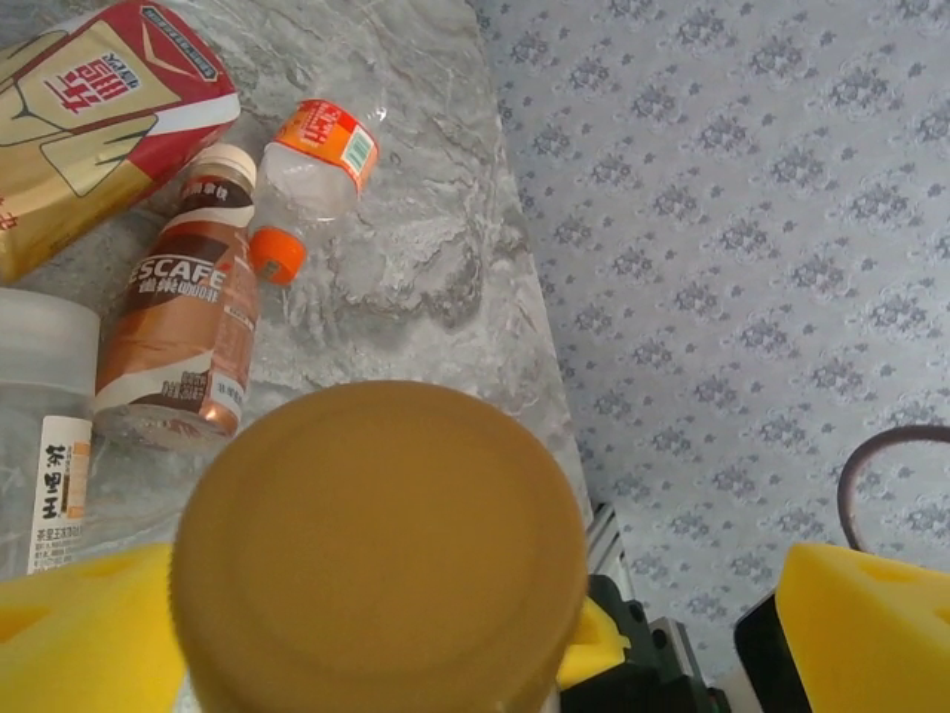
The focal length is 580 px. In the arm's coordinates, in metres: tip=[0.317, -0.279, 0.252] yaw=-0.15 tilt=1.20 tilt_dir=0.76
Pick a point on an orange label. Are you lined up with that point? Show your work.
Orange label: at (324, 135)
Where the gripper would land if it went straight down: left of the image
Error right in the image ≈ 0.094 m
Error up in the image ≈ 0.252 m
Image right, in the arm's axes = (cos(yaw), sin(yaw)) = (cos(-0.15), sin(-0.15)) = (0.989, -0.149)
Image up, in the arm's axes = (-sin(yaw), cos(yaw)) = (0.149, 0.989)
Move = error right * image right + error up * image up = 0.094 * (0.989, -0.149) + 0.252 * (0.149, 0.989) = (0.131, 0.235) m
New position = tip + move = (0.317, -0.279) + (0.131, 0.235) = (0.448, -0.044) m
Length of the move = sqrt(0.131^2 + 0.235^2) = 0.269 m
Lined up (within 0.02 m)? 0.269 >= 0.02, so no
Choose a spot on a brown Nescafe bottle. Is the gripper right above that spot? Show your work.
Brown Nescafe bottle: at (186, 334)
Where the gripper would land if it went straight down: left of the image
Error right in the image ≈ 0.038 m
Error up in the image ≈ 0.099 m
Image right, in the arm's axes = (cos(yaw), sin(yaw)) = (cos(-0.15), sin(-0.15)) = (0.989, -0.149)
Image up, in the arm's axes = (-sin(yaw), cos(yaw)) = (0.149, 0.989)
Move = error right * image right + error up * image up = 0.038 * (0.989, -0.149) + 0.099 * (0.149, 0.989) = (0.052, 0.092) m
New position = tip + move = (0.317, -0.279) + (0.052, 0.092) = (0.369, -0.187) m
Length of the move = sqrt(0.052^2 + 0.092^2) = 0.106 m
Lined up (within 0.02 m)? 0.106 >= 0.02, so no
